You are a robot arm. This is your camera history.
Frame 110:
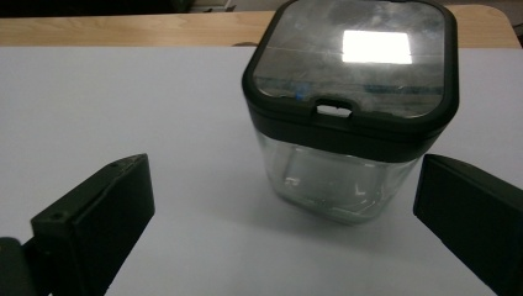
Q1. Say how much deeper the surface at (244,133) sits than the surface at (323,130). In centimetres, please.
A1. 10.7

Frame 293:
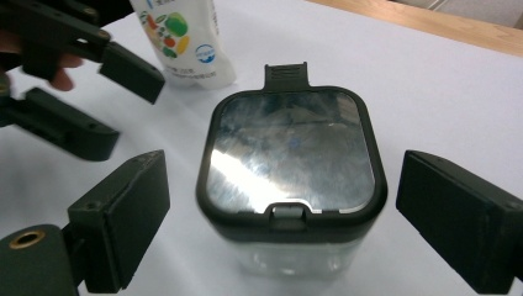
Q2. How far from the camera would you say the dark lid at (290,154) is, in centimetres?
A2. 11.3

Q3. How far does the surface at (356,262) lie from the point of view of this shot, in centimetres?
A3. 16.5

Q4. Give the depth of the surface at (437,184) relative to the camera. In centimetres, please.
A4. 8.0

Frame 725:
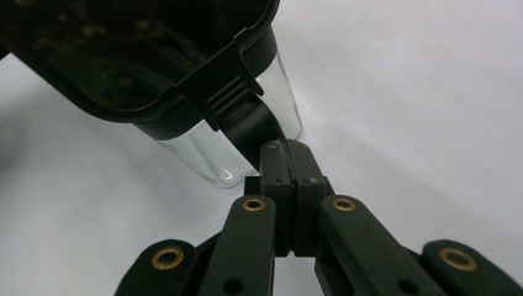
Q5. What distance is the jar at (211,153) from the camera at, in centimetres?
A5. 13.7

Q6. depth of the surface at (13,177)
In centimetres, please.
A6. 24.9

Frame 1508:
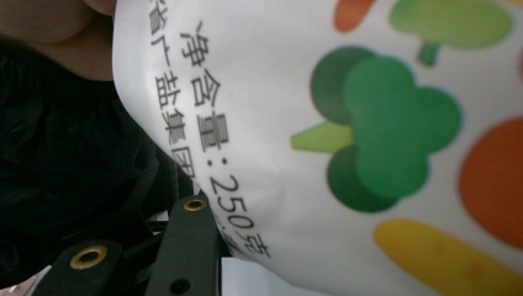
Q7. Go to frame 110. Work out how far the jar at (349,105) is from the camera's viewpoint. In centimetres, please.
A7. 8.8

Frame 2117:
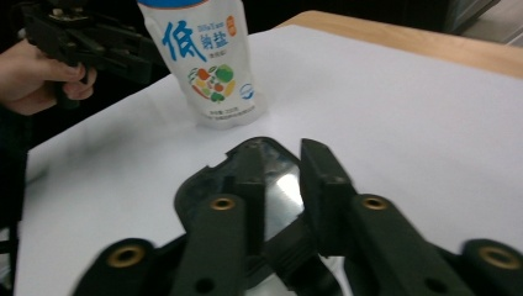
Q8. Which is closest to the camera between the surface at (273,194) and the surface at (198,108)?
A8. surface at (273,194)

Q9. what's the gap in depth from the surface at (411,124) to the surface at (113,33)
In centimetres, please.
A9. 4.0

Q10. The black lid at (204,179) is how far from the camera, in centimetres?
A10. 16.4

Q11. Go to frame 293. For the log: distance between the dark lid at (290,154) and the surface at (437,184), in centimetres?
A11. 5.3

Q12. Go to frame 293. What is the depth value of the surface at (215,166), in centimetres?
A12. 11.3

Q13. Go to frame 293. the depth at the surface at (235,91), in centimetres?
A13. 27.9

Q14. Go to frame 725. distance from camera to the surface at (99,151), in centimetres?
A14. 23.0

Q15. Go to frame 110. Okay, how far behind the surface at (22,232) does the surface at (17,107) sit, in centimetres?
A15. 7.8

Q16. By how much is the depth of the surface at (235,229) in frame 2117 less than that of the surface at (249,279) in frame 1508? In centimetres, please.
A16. 12.8

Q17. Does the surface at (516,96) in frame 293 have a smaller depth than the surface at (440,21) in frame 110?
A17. No.

